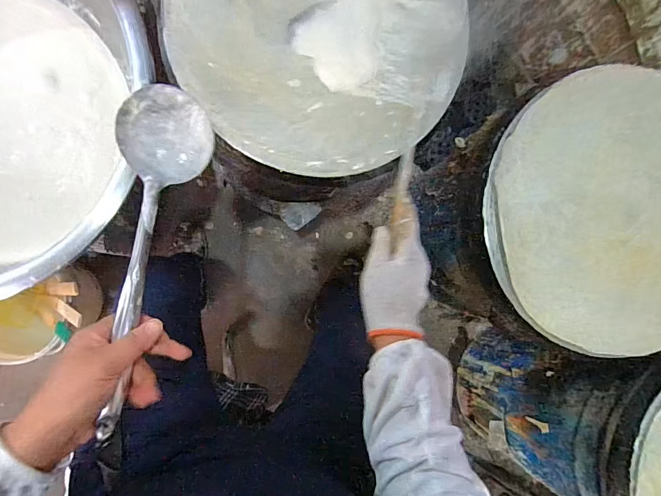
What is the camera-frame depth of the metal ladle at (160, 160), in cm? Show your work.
Edge pixels: (133, 93), (110, 436)
True size across the line of sight ≈ 34.3 cm
Size in the image = sqrt((133 - 110)^2 + (436 - 93)^2) = 344 px
Focal length ≈ 380 px
Depth = focal length * true size / size in the image = 380 * 34.3 / 344 = 37.9 cm
